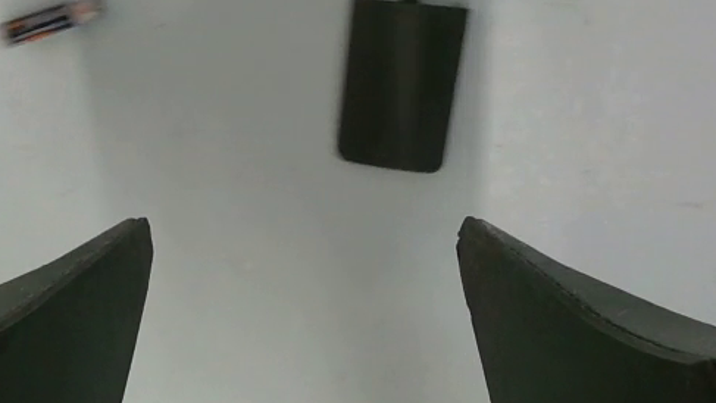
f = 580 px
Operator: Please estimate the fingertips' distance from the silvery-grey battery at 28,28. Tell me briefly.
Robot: approx 13.4 cm
